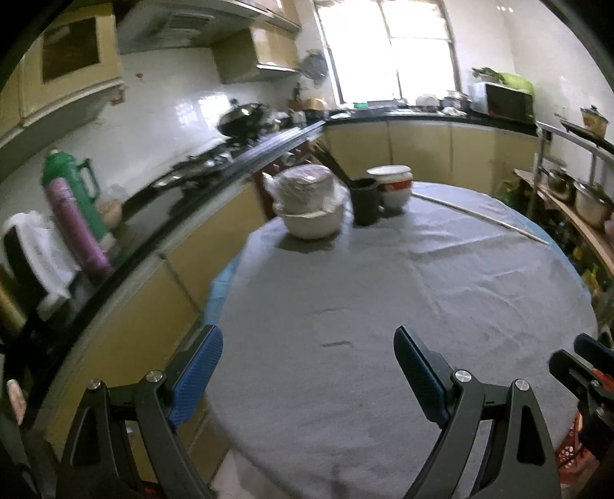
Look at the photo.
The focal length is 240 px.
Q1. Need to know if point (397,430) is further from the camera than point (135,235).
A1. no

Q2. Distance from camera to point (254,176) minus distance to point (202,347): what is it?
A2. ~67.9 centimeters

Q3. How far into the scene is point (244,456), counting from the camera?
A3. ~22.7 centimeters

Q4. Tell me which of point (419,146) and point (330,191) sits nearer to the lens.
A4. point (330,191)

